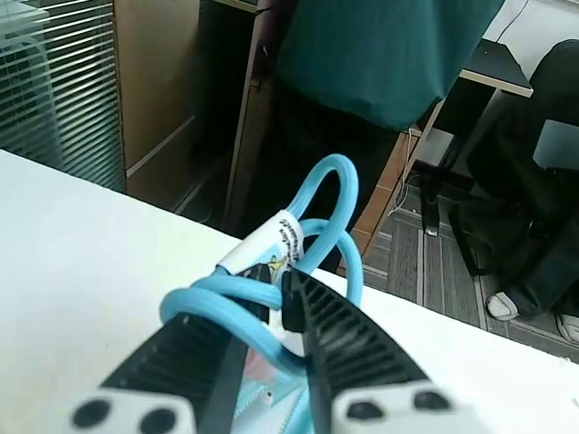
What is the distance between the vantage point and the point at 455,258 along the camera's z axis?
1.80m

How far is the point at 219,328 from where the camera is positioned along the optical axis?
10.6 centimetres

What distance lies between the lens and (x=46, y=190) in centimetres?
49.6

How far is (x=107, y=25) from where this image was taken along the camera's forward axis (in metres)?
1.00

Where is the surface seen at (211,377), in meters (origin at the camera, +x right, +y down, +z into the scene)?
(-0.017, 0.035, 0.090)

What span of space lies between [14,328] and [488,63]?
5.460ft

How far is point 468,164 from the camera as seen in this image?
1947mm

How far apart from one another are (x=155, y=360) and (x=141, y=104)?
1.28m

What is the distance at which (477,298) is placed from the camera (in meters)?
1.64

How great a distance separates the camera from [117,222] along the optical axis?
481 millimetres

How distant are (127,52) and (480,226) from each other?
1653 millimetres

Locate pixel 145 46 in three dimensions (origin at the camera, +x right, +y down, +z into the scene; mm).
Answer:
(-404, -477, 1166)

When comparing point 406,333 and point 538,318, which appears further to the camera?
point 538,318

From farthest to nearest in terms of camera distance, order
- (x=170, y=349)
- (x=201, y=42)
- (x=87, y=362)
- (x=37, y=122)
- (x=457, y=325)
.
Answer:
(x=201, y=42) > (x=37, y=122) > (x=457, y=325) > (x=87, y=362) > (x=170, y=349)

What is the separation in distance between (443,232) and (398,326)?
62.76 inches

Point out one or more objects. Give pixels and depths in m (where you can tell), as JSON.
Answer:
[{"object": "white label", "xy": [272, 243]}, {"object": "chair", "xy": [536, 179], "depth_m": 1.611}]

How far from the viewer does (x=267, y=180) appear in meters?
1.12

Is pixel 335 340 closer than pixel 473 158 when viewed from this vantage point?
Yes
